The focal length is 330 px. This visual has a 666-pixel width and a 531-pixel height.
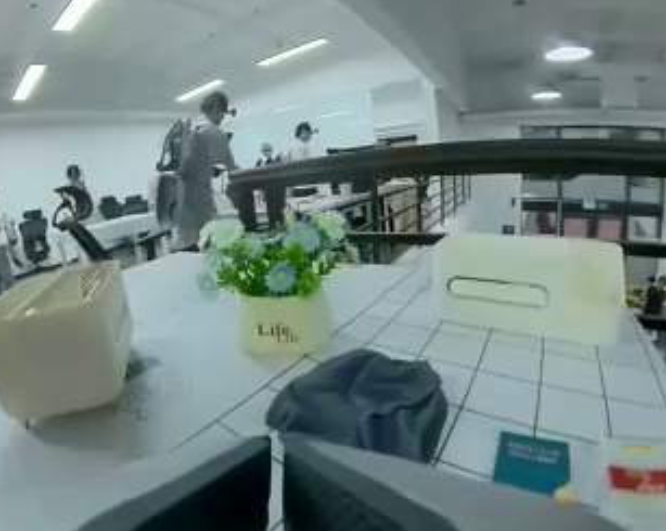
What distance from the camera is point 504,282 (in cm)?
39.8

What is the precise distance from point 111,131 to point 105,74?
3.089 feet

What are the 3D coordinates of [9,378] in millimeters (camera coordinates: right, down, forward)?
(-299, 108, 210)

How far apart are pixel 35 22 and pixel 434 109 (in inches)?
199.31

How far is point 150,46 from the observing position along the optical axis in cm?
364.8

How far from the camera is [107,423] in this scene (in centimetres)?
25.7

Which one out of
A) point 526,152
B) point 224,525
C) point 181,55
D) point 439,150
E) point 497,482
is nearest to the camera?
point 224,525

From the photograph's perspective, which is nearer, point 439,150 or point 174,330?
point 174,330

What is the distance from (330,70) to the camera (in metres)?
4.610

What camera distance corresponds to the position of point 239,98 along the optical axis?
5.215 m

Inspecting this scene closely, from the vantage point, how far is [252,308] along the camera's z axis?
37.6 centimetres

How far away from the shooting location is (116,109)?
4418mm

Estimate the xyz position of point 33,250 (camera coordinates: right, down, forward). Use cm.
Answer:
(-410.4, -23.3, 342.4)

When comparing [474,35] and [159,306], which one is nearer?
[159,306]

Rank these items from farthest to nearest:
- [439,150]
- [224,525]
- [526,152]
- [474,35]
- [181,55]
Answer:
1. [181,55]
2. [474,35]
3. [439,150]
4. [526,152]
5. [224,525]

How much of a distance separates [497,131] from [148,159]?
19.740 ft

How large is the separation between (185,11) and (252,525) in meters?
4.736

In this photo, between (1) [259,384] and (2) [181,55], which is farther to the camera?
(2) [181,55]

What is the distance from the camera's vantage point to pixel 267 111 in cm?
513.6

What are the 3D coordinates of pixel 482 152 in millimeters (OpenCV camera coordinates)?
(339, -251, 702)

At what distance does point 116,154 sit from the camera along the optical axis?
4523 millimetres

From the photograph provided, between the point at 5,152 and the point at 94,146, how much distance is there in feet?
4.530

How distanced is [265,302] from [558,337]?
359 mm
